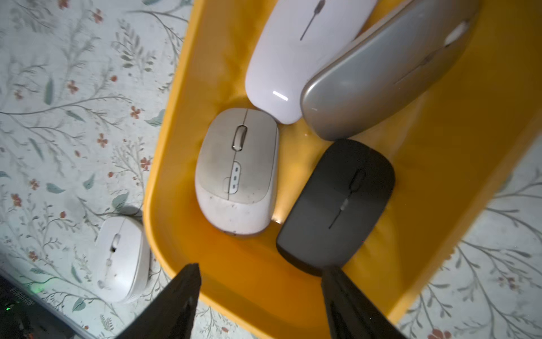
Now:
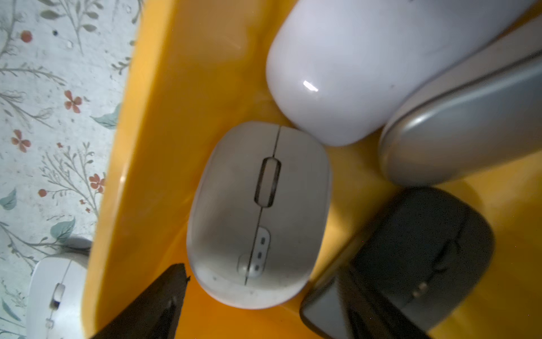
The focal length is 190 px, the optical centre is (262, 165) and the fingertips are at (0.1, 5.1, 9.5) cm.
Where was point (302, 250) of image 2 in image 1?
[262, 176]
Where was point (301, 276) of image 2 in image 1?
[263, 196]
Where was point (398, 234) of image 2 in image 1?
[325, 169]
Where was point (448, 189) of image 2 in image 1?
[361, 140]
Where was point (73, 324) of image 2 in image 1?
[124, 262]
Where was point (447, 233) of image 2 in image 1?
[356, 165]
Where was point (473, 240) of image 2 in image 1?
[374, 168]
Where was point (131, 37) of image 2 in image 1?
[170, 72]
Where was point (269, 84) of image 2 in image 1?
[246, 92]
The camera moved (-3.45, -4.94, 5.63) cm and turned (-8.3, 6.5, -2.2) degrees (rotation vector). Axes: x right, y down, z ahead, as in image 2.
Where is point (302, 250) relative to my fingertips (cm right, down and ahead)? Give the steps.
Match in image 1: (262, 176)
Lens distortion: small
Corrected for the turn = (262, 176) rotated by (8.3, -6.5, 2.2) degrees = (240, 148)
Shift in y = 148 - 250 = -102 px
Pixels from centre = 148 - 165 = -17 px
Depth = (focal length × move down - pixels from centre × move ahead) / shift = (190 × (-4.94) - (-17) × 5.63) / (-102) = (-938.6 - (-95.71)) / (-102) = -842.89 / (-102) = 8.3 cm
Right of the camera ≈ 1.8 cm
Down from the camera ≈ 3.4 cm
From the fingertips = (right, down, depth) - fingertips = (1.8, 3.4, 8.3) - (0.1, 5.1, 9.5) = (1.7, -1.7, -1.2) cm
Between the fingers? no
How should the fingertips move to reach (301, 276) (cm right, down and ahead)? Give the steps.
Match in image 1: (263, 196)
Lens distortion: small
Corrected for the turn = (263, 196) rotated by (8.3, -6.5, 2.2) degrees = (241, 168)
Shift in y = 168 - 276 = -108 px
Pixels from centre = 168 - 165 = 3 px
Depth = (focal length × move down - pixels from centre × move ahead) / shift = (190 × (-4.94) - 3 × 5.63) / (-108) = (-938.6 - 16.89) / (-108) = -955.49 / (-108) = 8.8 cm
Right of the camera ≈ 1.8 cm
Down from the camera ≈ 4.8 cm
From the fingertips = (right, down, depth) - fingertips = (1.8, 4.8, 8.8) - (0.1, 5.1, 9.5) = (1.7, -0.3, -0.7) cm
Between the fingers? yes
